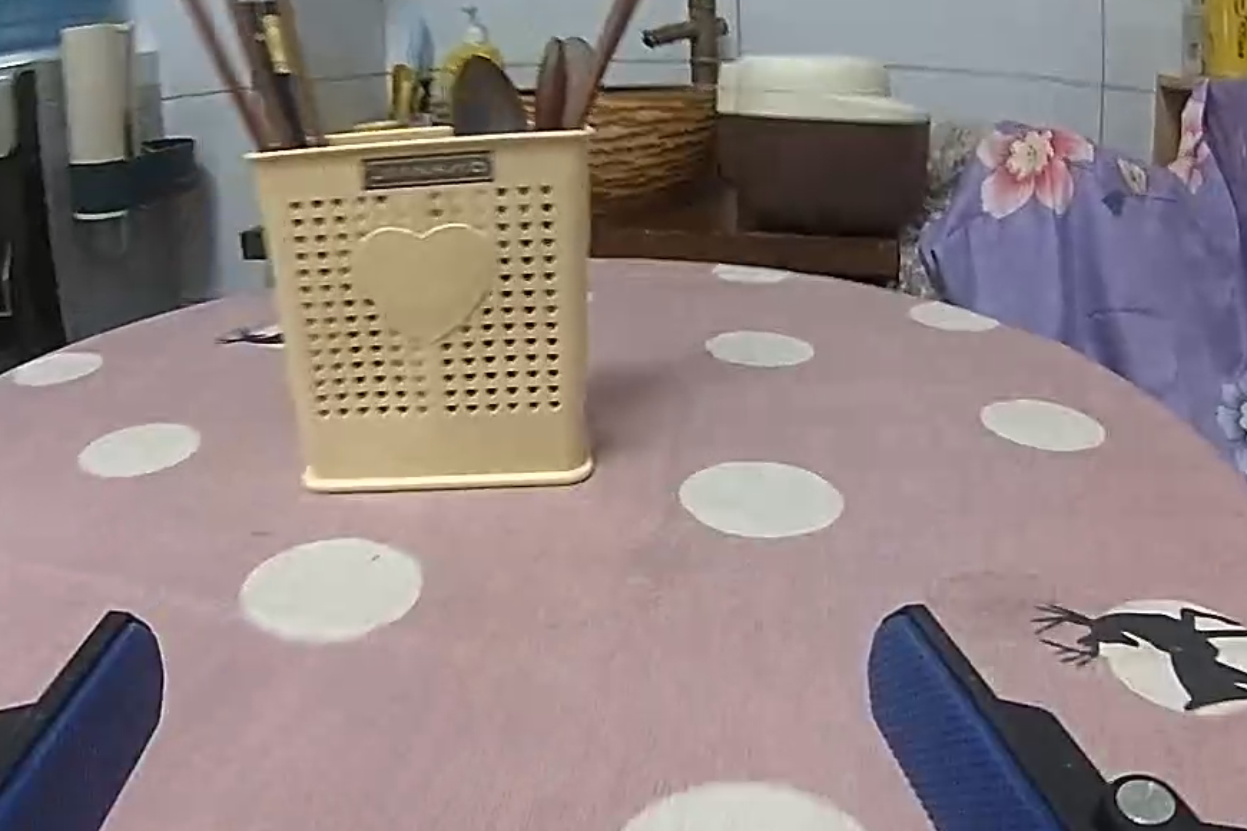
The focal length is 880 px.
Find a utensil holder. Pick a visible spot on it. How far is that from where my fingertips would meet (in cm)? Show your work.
Where the fingertips would meet: pixel (521, 607), depth ≈ 12.9 cm
Utensil holder: pixel (428, 258), depth ≈ 35.4 cm
Ahead = object depth - fingertip depth = 35.4 - 12.9 = 22.5 cm
Right of the fingertips ≈ -3.6 cm
Down from the fingertips ≈ -7.9 cm
Distance = √(ahead² + right² + down²) = √(22.5² + (-3.6)² + (-7.9)²) = 24.1 cm
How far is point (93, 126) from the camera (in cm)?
92.3
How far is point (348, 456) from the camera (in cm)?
39.0
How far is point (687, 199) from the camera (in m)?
1.049
